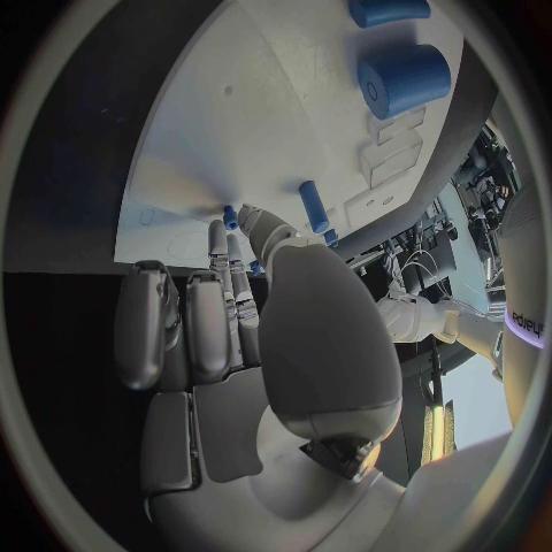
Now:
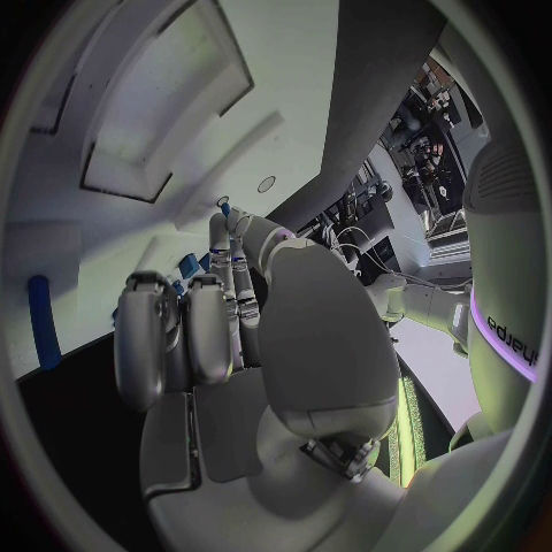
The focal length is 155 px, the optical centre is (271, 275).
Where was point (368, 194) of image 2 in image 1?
[434, 230]
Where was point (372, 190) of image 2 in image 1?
[438, 226]
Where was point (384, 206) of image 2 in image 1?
[449, 244]
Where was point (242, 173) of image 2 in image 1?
[385, 191]
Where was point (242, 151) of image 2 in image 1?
[391, 181]
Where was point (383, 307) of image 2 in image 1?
[440, 327]
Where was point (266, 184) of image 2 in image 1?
[387, 200]
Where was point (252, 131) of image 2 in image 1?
[396, 173]
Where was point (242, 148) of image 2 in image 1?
[391, 180]
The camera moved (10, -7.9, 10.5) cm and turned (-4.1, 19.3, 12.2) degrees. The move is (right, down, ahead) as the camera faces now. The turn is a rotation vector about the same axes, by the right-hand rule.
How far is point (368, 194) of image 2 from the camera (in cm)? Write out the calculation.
Same point in image 1: (434, 230)
Lens distortion: too large to triangulate
Depth ≈ 127.8 cm
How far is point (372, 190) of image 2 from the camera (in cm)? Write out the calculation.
Same point in image 1: (438, 226)
Lens distortion: too large to triangulate
Depth ≈ 125.7 cm
